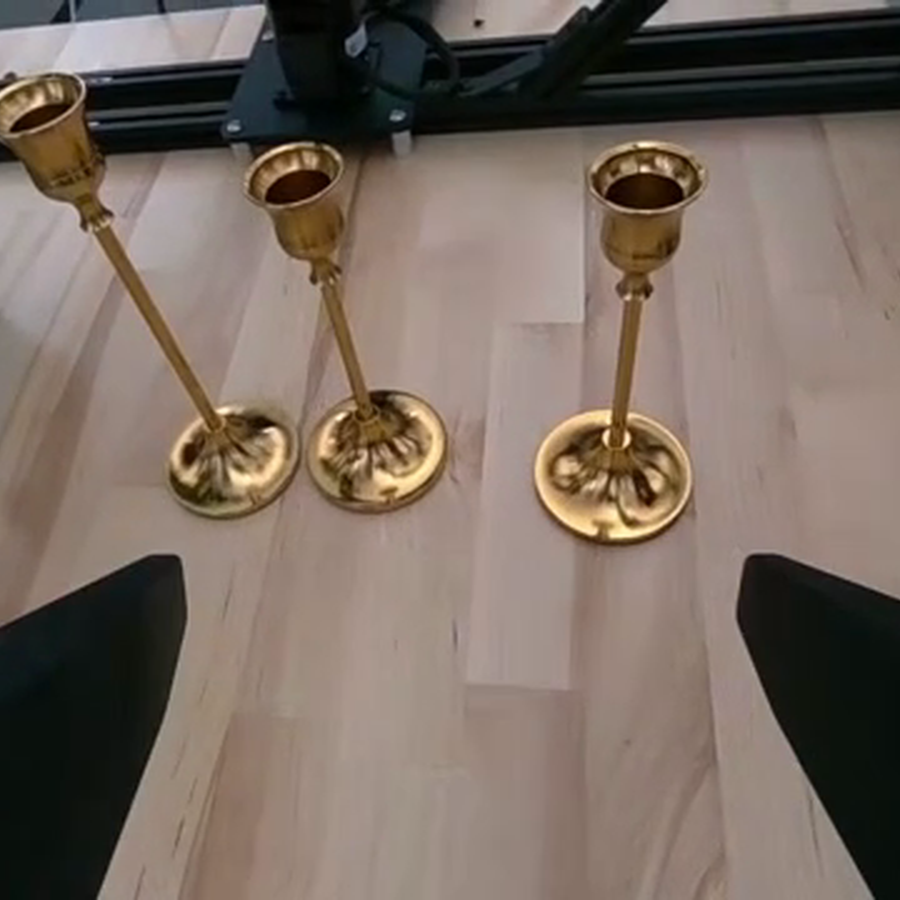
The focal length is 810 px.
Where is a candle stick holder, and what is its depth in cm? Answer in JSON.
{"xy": [231, 458], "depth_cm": 38.3}
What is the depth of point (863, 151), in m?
0.455
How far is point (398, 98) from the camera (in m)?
0.507
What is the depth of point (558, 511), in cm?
34.7
